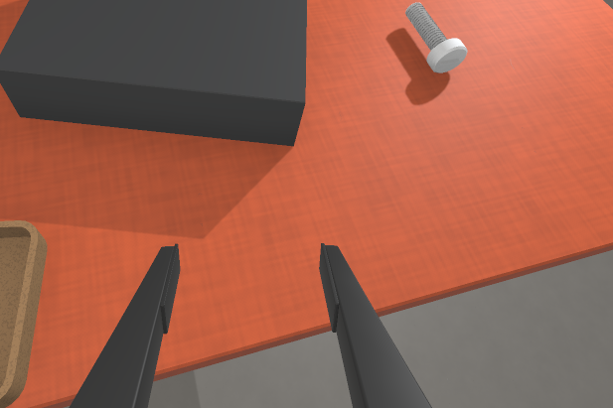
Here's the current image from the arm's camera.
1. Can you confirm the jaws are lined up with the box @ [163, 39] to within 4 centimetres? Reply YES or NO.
NO
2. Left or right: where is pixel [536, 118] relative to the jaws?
Right for pixel [536, 118].
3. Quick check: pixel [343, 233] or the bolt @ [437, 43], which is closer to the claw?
It's pixel [343, 233].
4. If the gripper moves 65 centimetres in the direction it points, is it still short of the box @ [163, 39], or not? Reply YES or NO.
NO
